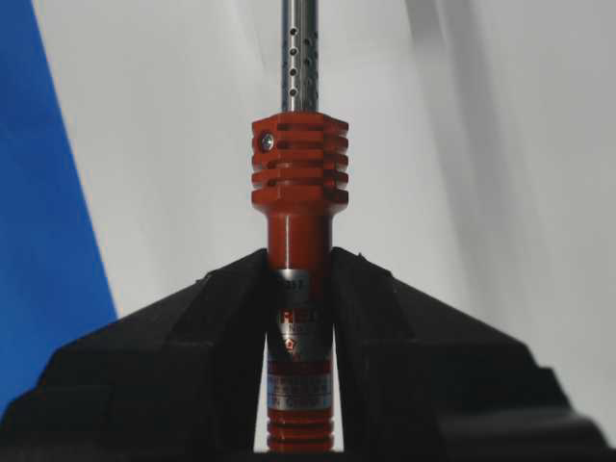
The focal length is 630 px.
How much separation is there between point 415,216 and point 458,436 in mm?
184

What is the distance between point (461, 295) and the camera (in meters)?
0.251

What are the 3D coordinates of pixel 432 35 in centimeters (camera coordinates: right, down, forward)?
(4.9, -7.8, 23.9)

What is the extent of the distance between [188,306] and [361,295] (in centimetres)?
3.0

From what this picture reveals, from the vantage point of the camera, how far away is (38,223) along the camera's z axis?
10.44 inches

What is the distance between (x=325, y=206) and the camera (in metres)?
0.150

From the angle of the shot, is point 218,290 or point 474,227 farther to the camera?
point 474,227

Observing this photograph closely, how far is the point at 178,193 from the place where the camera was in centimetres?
25.2

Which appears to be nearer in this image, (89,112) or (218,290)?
(218,290)

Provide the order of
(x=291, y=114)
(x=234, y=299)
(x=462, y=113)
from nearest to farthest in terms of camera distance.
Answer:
(x=234, y=299) → (x=291, y=114) → (x=462, y=113)

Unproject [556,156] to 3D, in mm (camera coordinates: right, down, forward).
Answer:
(98, -32, 242)

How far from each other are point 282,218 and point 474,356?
0.257 feet

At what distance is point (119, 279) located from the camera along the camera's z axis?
0.846 ft

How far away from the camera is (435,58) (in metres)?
0.240

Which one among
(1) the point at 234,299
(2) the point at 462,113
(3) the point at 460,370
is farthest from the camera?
(2) the point at 462,113

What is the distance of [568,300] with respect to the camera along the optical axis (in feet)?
0.818

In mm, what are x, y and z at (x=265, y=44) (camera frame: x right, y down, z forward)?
(-15, -76, 243)

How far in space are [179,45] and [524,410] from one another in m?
0.211

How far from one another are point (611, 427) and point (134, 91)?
236 millimetres

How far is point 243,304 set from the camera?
111 millimetres

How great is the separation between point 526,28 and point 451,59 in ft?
0.099

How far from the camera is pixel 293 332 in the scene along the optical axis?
5.82 inches

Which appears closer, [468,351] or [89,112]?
[468,351]
